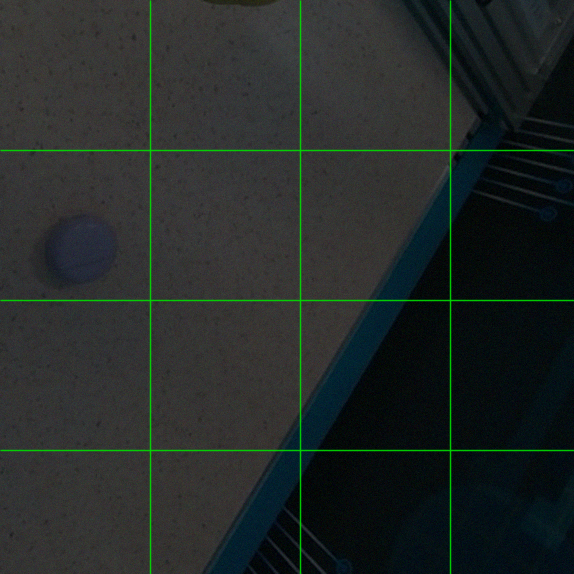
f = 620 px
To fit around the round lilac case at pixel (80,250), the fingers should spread five centimetres.
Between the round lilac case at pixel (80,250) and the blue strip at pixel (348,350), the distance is thirty-six centimetres.
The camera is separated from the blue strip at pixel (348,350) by sixty-eight centimetres.
